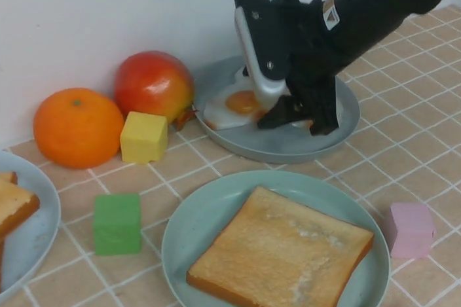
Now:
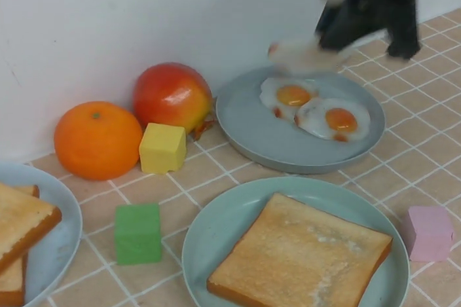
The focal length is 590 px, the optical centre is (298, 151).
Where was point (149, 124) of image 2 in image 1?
[130, 113]
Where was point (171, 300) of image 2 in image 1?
[149, 292]
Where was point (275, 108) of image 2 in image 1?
hidden
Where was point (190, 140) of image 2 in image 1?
[172, 130]
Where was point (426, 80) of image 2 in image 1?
[411, 77]
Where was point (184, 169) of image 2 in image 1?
[165, 160]
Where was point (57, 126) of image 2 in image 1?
[37, 112]
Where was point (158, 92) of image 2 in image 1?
[139, 81]
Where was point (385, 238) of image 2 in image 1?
[367, 234]
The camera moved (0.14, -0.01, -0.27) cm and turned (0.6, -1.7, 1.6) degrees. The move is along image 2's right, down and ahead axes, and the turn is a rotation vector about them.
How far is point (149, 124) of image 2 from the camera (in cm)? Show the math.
Match in image 1: (130, 113)
Lens distortion: small
With the camera's turn undone = (130, 113) rotated by (-0.6, 1.7, -1.6) degrees = (148, 124)
Disparity in x = 148 - 149 = -1 px, too small to triangulate
Depth by eye ≈ 57.4 cm
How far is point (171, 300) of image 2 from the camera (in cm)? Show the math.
Match in image 1: (149, 292)
Lens distortion: small
With the camera's turn undone = (149, 292) rotated by (-0.6, 1.7, -1.6) degrees = (171, 301)
Disparity in y = 301 - 300 = 1 px, too small to triangulate
Depth by eye ≈ 46.5 cm
